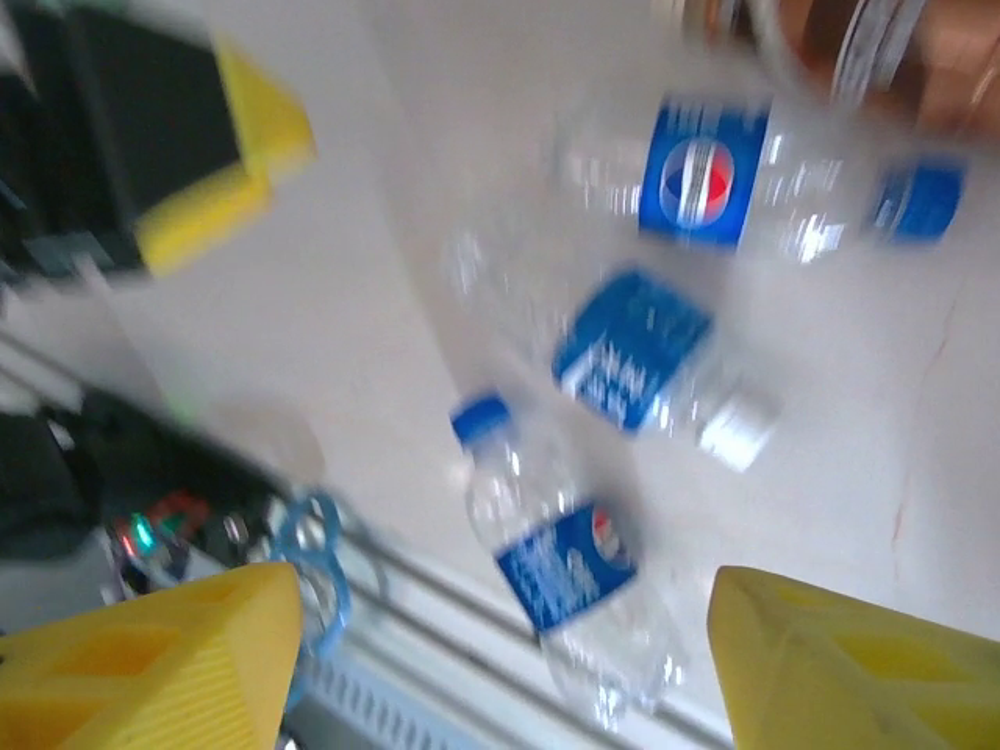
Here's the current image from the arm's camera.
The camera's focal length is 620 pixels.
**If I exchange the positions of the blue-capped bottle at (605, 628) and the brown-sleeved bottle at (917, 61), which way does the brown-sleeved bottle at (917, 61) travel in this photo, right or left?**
Left

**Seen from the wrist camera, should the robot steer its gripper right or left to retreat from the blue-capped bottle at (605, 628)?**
Left

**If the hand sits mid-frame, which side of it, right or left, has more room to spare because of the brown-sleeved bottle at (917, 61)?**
Left

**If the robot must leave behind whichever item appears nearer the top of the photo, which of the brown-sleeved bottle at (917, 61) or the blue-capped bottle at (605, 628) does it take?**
The blue-capped bottle

